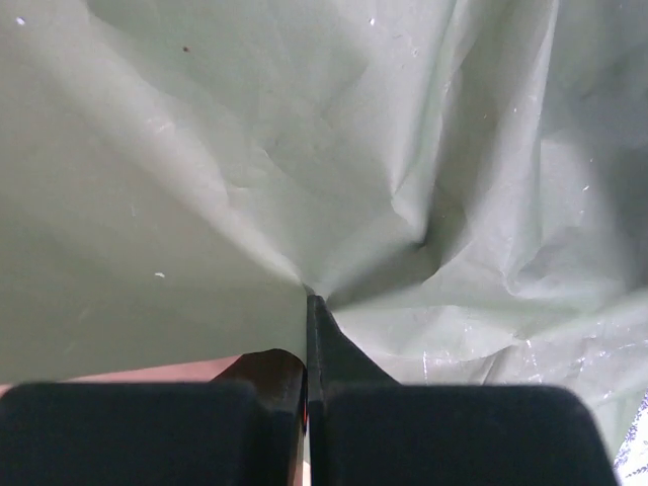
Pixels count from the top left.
Q1. Pixel (488,321) vs pixel (400,78): is the first one farther from the camera?
A1. yes

Q2. Distance of pixel (528,330) from the lens (cm)?
A2. 17.0 centimetres

Q3. Identify whichever of pixel (534,268) and pixel (94,377) lies farther from the camera.
A3. pixel (534,268)

Q4. In this picture, how far from the camera is pixel (219,50) (cm)?
A4. 11.6 centimetres

Q5. Find the distance between pixel (435,216) and the camera. In cm, please.
A5. 14.7 centimetres

Q6. What's the 3D distance pixel (219,50) to pixel (534,268) (cm)?
A6. 13.1 centimetres

